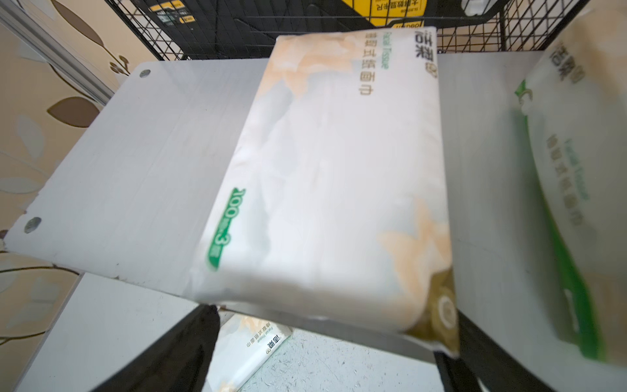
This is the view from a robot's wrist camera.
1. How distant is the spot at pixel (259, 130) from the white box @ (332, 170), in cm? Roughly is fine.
4 centimeters
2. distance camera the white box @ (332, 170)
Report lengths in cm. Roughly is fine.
9 centimeters
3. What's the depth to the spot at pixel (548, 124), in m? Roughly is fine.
0.11 meters
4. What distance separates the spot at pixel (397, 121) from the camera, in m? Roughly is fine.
0.09 meters
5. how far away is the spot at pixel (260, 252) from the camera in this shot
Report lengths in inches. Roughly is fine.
3 inches
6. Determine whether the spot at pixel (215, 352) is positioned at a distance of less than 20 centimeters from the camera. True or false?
false
